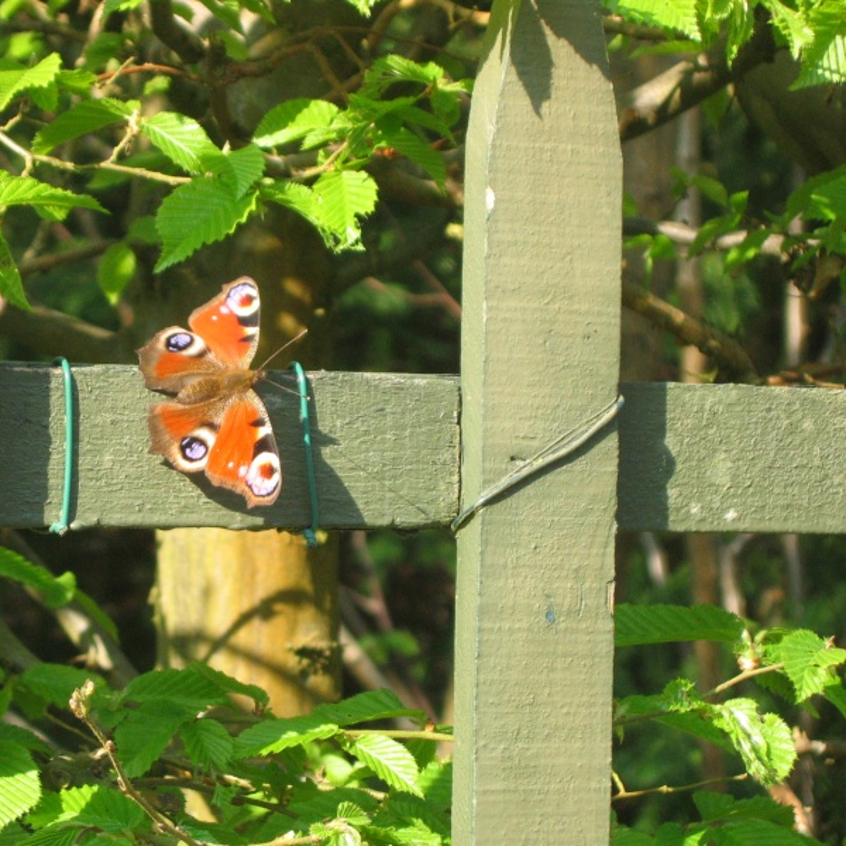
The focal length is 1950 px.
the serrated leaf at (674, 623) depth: 62.4 cm
